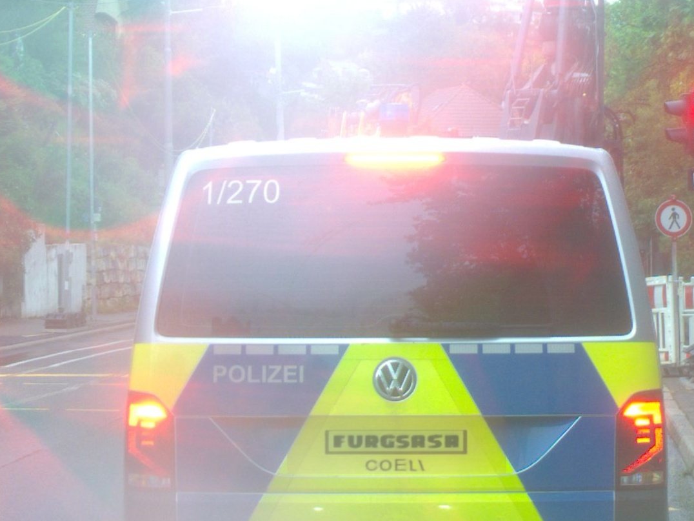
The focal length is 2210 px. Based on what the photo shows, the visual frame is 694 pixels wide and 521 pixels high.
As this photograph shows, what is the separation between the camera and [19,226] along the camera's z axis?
43.7 metres

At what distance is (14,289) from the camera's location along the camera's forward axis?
44.1m

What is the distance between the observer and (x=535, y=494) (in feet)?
22.9

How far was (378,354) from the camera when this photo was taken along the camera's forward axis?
6972 mm

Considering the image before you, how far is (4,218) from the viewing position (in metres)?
43.4

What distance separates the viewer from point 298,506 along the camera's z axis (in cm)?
703

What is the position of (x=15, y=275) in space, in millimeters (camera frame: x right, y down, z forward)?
(-6606, 307, 44201)

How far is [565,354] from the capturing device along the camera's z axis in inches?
275

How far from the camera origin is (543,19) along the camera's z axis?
5738cm

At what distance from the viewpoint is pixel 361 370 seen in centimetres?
698

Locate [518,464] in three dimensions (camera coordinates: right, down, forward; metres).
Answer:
(0.54, 0.64, 7.01)
